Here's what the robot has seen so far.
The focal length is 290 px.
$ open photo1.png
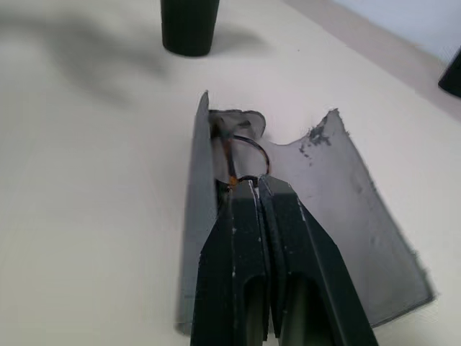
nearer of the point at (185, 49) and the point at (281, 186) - The point at (281, 186).
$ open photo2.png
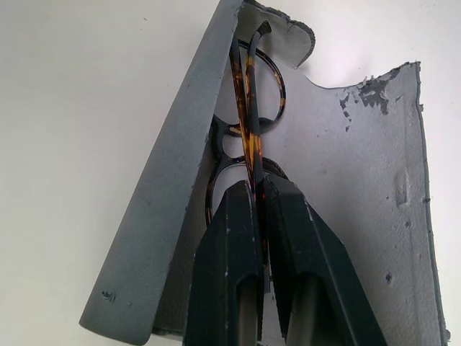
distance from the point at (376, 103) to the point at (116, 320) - 0.136 metres.
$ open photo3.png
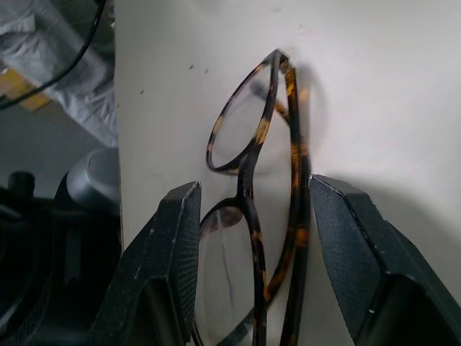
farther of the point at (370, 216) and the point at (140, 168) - The point at (140, 168).
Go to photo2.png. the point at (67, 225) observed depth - 0.100 metres.
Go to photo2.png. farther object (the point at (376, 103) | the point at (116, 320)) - The point at (376, 103).
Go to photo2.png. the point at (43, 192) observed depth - 0.102 metres.
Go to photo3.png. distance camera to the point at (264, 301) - 0.093 metres.
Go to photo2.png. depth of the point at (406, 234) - 0.096 metres.
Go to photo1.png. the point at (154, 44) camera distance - 0.350 metres.
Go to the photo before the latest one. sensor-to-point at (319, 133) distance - 0.136 metres.
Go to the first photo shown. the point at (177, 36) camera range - 0.322 metres.
